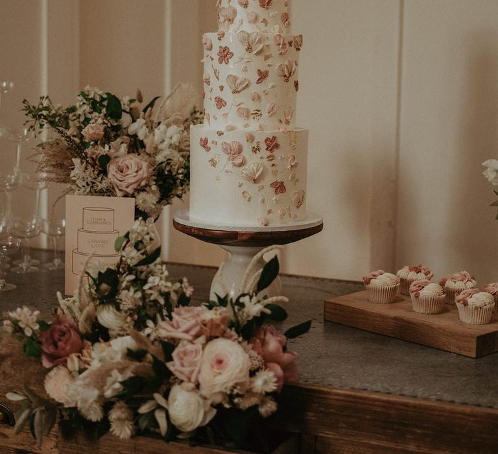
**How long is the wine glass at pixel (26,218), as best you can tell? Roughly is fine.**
around 0.2 metres

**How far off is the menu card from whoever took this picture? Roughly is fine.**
around 2.2 metres

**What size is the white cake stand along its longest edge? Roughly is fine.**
around 0.3 metres

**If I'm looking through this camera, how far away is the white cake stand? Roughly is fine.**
around 2.1 metres

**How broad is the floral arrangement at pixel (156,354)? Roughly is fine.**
around 0.4 metres

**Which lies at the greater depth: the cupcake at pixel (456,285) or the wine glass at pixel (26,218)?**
the wine glass

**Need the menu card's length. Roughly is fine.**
around 0.2 metres

